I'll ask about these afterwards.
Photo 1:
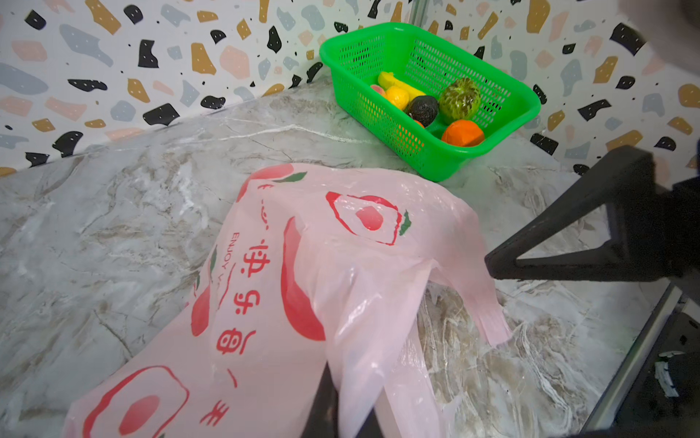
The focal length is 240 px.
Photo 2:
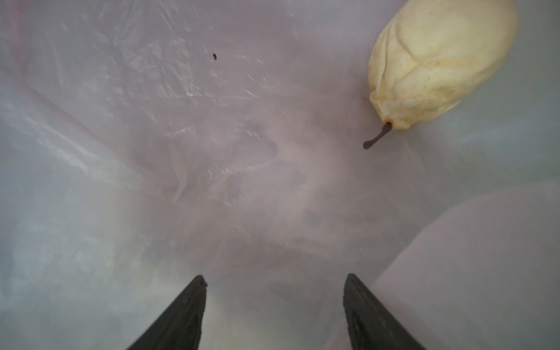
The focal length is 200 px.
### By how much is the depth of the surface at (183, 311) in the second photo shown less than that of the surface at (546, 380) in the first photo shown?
21.9 cm

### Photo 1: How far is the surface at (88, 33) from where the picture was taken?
36.2 cm

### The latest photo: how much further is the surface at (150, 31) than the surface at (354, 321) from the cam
8.5 cm

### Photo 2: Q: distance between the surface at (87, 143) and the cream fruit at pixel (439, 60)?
23.8 cm

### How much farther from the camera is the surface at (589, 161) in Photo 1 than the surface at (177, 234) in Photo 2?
37.3 cm

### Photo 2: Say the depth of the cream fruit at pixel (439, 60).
9.8 cm

